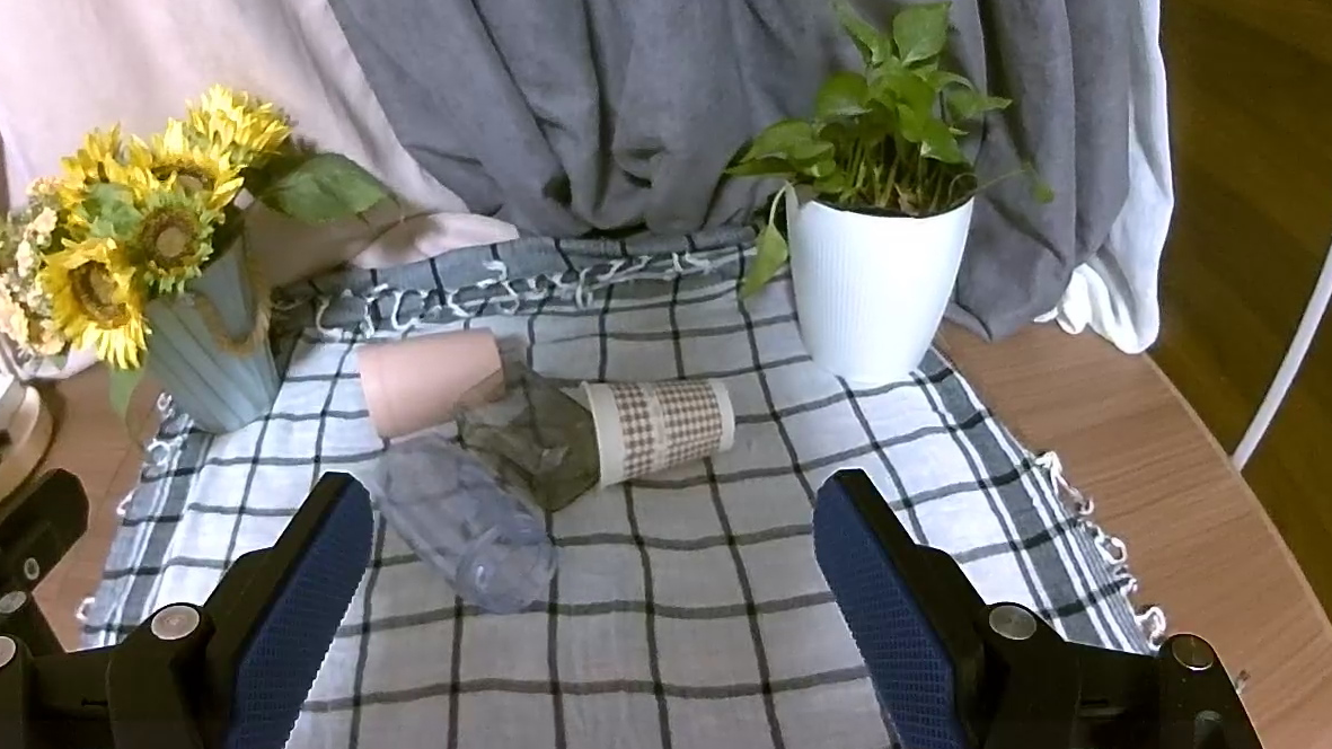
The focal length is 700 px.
Which way should a virtual pan shift the view, right or left, so that the white pot seen at column 875, row 282 drifts toward the centre? -> right
Turn this picture through a full turn: is the white pot seen at column 875, row 282 then on the left or right of it? -> right
If someone named the wrong side of the paper cup seen at column 661, row 423 for the matt pink cup seen at column 430, row 380 from the camera's view, which side would a correction say: right or left? -> left
